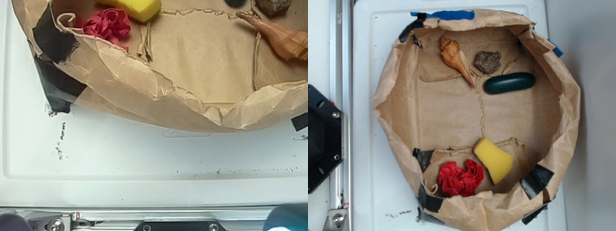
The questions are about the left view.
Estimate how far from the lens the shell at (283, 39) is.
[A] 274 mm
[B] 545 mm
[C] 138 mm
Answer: [A]
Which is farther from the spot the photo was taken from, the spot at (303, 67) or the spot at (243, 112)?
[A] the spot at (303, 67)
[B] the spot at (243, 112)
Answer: [A]
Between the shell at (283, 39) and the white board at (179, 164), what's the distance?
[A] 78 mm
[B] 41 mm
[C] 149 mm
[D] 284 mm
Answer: [C]
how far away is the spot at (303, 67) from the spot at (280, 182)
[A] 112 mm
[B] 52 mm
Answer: [A]
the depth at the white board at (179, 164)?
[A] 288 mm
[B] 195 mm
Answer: [A]
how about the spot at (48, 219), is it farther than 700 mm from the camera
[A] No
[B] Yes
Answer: [A]
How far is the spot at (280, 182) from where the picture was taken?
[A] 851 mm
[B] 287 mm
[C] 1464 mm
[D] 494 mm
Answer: [B]
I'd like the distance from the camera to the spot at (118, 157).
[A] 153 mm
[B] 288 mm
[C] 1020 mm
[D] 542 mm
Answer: [B]
